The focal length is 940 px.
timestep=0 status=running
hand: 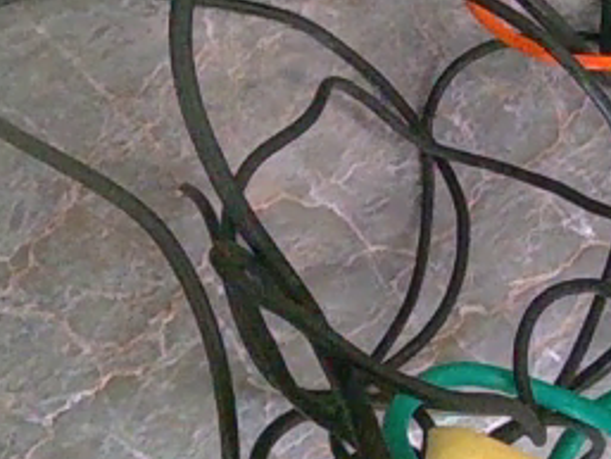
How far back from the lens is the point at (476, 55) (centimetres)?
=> 14.8 cm.
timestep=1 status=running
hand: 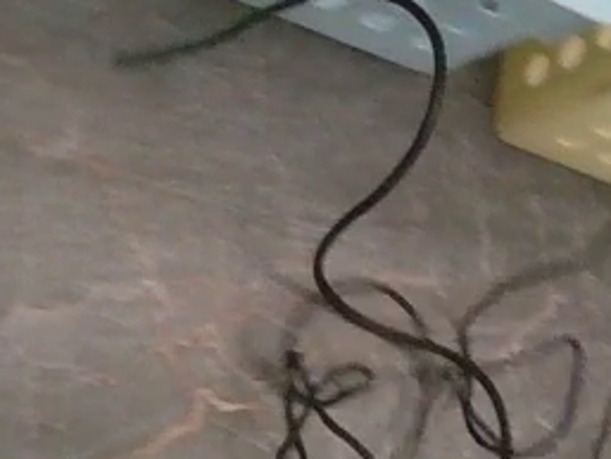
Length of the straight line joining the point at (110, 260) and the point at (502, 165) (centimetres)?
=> 11.5 cm.
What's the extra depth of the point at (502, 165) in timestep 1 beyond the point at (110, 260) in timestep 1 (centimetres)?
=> 4.9 cm.
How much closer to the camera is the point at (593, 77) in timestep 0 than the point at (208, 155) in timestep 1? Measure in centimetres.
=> 8.2 cm.
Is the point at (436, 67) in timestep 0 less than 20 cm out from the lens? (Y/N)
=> Y.
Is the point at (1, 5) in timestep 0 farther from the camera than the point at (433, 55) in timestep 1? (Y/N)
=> N.
